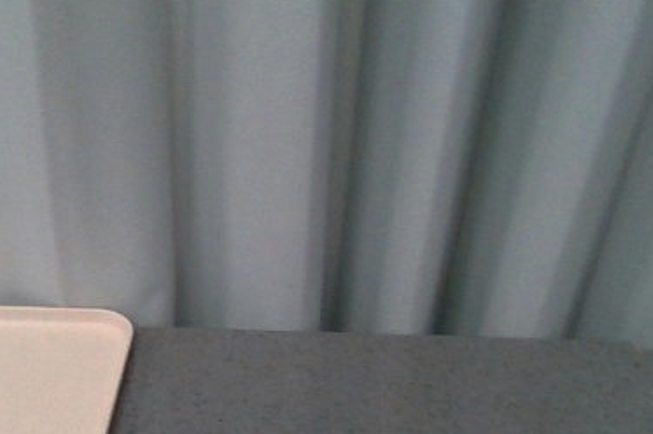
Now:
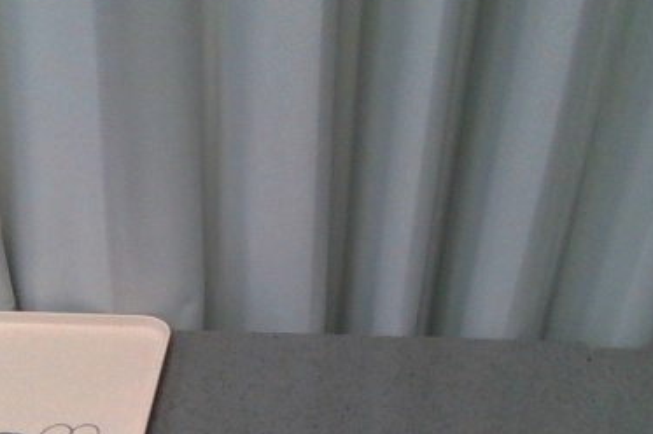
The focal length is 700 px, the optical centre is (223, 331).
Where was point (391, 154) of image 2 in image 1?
[407, 114]
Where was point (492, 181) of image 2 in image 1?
[530, 148]
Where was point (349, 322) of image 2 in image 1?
[348, 316]
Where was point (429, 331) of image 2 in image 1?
[443, 327]
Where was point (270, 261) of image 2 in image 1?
[255, 245]
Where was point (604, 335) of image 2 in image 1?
[651, 333]
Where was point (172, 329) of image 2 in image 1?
[135, 326]
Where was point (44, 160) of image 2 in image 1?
out of view
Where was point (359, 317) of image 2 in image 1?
[361, 311]
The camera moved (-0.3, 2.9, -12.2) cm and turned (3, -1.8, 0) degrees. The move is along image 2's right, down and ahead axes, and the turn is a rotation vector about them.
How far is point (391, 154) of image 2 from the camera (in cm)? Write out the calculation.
In image 1: (407, 114)
Lens distortion: small
With the camera's turn undone = (407, 114) rotated by (-3, 1.8, 0) degrees = (428, 152)
Shift in x = 428 - 391 = 37 px
Pixels from centre = 428 - 223 = 205 px
Depth = (focal length * move right - pixels from centre * move ahead) / shift = (700 * (-0.3) - 205 * (-12.2)) / 37 = (-210 - (-2501)) / 37 = 2291 / 37 = 61.9 cm
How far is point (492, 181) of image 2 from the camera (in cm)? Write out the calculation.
In image 1: (530, 148)
Lens distortion: small
With the camera's turn undone = (530, 148) rotated by (-3, 1.8, 0) degrees = (553, 184)
Shift in x = 553 - 492 = 61 px
Pixels from centre = 553 - 223 = 330 px
Depth = (focal length * move right - pixels from centre * move ahead) / shift = (700 * (-0.3) - 330 * (-12.2)) / 61 = (-210 - (-4026)) / 61 = 3816 / 61 = 62.6 cm
